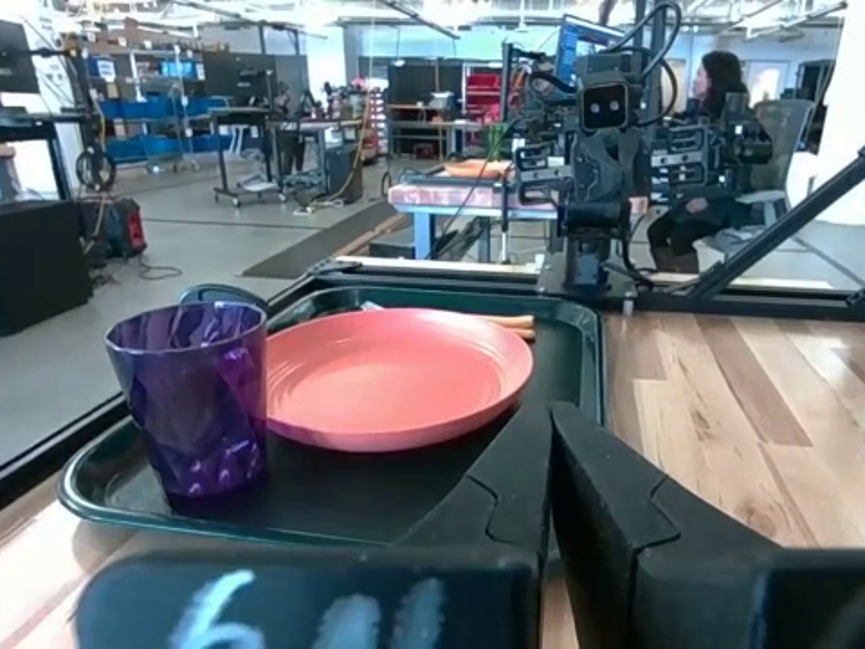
the cup located at (x=190, y=408) max extent (cm)	12.7
camera depth of the cup located at (x=190, y=408) (cm)	35.3
